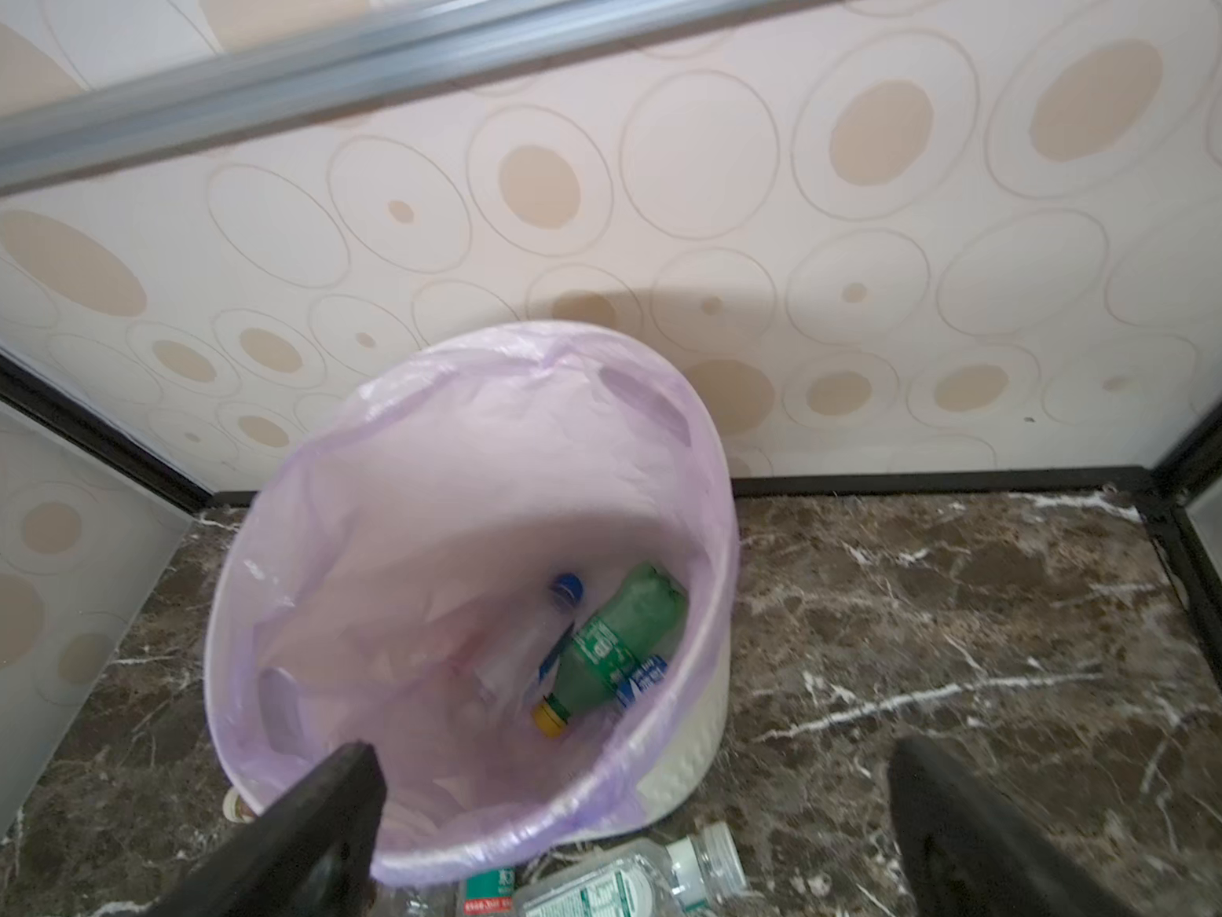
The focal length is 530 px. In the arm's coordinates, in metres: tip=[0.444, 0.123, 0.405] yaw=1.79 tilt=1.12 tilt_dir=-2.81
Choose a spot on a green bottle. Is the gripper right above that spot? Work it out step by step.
Green bottle: at (616, 645)
Going straight down, the gripper lands at: (736, 857)
Error right in the image ~ -0.084 m
Error up in the image ~ 0.142 m
Image right, in the arm's axes = (cos(yaw), sin(yaw)) = (cos(1.79), sin(1.79)) = (-0.217, 0.976)
Image up, in the arm's axes = (-sin(yaw), cos(yaw)) = (-0.976, -0.217)
Move = error right * image right + error up * image up = -0.084 * (-0.217, 0.976) + 0.142 * (-0.976, -0.217) = (-0.120, -0.113) m
Target = tip + move = (0.444, 0.123) + (-0.120, -0.113) = (0.324, 0.010) m
Distance to move = sqrt((-0.120)**2 + (-0.113)**2) = 0.165 m
Lined up (within 0.02 m)? 0.165 >= 0.02, so no
